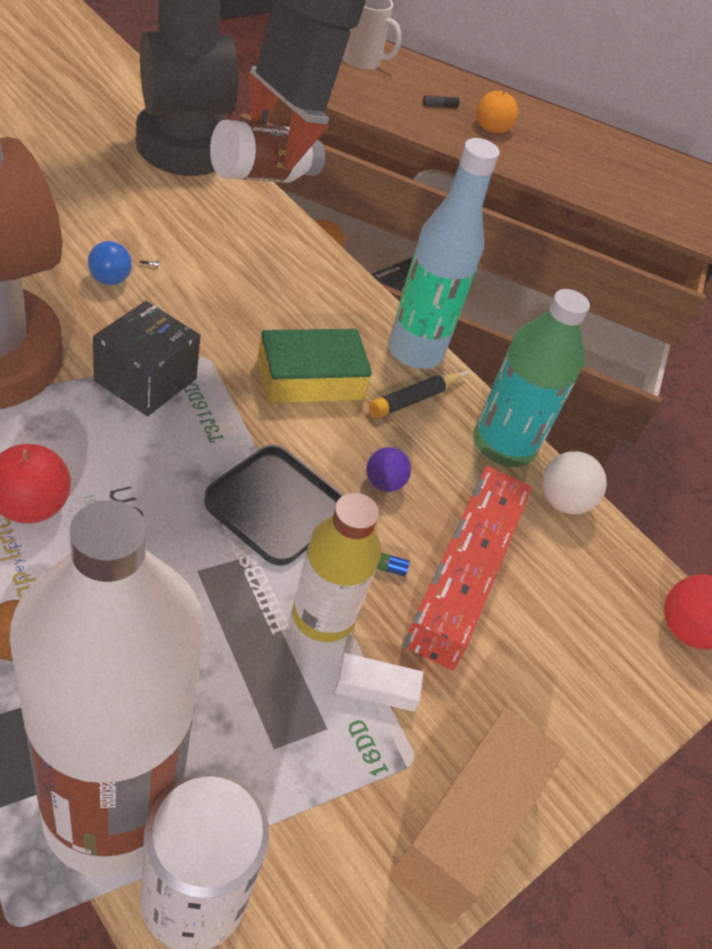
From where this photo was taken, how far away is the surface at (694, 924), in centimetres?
143.8
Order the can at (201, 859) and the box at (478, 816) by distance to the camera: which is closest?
can
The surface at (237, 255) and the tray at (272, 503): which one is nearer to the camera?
tray at (272, 503)
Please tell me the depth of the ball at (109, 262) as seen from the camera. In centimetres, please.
90.1
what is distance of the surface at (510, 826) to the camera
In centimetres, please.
59.1
